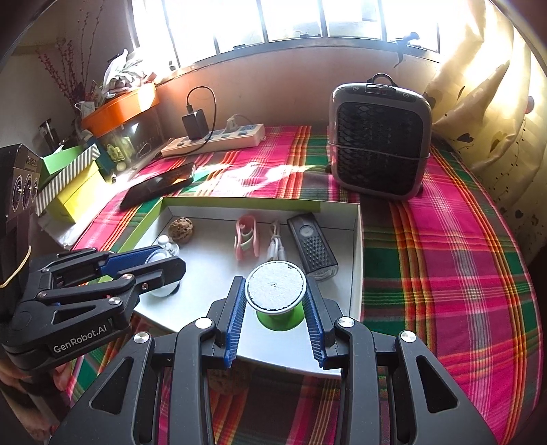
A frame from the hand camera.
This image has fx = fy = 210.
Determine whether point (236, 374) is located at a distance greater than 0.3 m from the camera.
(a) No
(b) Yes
(a) No

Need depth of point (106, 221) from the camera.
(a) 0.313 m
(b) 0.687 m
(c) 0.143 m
(a) 0.313 m

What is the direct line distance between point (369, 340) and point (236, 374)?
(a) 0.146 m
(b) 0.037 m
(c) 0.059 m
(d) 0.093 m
(d) 0.093 m

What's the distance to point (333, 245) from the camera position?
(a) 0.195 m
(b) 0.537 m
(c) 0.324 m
(a) 0.195 m

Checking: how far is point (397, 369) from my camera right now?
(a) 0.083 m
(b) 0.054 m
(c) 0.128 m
(b) 0.054 m

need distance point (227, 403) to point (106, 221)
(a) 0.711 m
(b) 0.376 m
(b) 0.376 m

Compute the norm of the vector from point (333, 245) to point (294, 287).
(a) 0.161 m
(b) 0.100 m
(b) 0.100 m

